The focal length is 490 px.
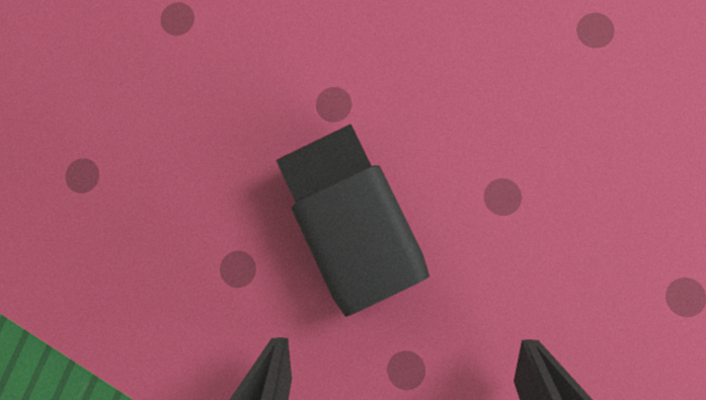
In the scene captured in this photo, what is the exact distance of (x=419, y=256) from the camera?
0.130 metres

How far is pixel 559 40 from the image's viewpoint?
0.484ft

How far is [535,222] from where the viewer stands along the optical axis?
14.3 cm

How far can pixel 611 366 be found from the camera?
0.454ft

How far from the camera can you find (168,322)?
0.484 ft

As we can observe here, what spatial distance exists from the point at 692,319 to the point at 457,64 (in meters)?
0.099

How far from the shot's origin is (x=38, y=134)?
0.510 feet

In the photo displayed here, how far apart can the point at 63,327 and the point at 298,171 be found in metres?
0.088

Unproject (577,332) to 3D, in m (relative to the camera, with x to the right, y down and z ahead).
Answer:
(0.064, 0.038, 0.140)

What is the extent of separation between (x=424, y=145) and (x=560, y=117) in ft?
0.135

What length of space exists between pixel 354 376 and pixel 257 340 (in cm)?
3.0

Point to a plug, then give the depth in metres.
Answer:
(351, 222), 0.130 metres

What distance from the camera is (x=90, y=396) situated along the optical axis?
0.148 metres

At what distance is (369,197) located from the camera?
0.131m

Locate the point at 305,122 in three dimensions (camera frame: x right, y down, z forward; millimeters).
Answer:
(-15, -24, 150)
